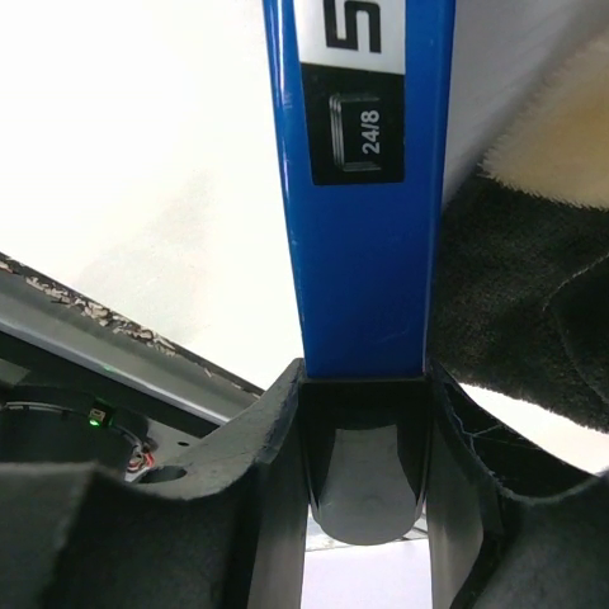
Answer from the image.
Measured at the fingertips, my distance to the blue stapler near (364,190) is 6.9 cm.
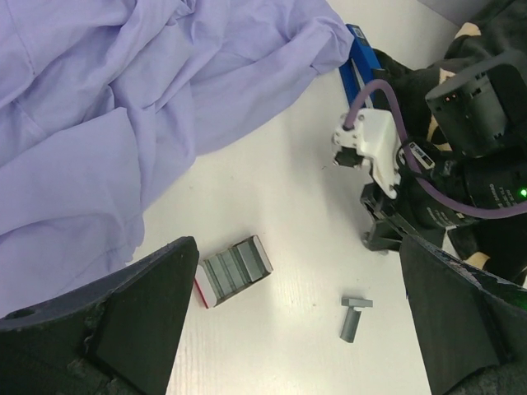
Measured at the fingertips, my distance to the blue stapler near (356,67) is 39.3 cm.
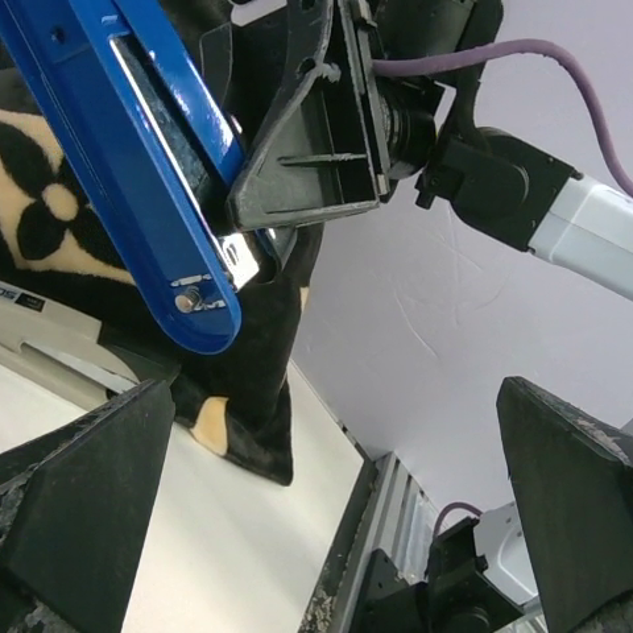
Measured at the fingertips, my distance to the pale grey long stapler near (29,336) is 30.4 cm.
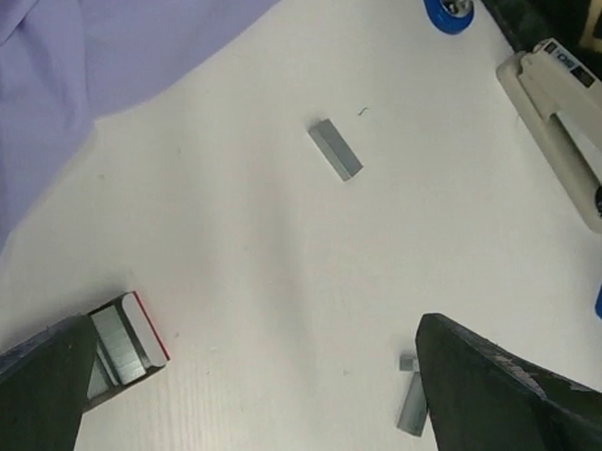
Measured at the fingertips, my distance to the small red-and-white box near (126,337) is 13.1 cm.
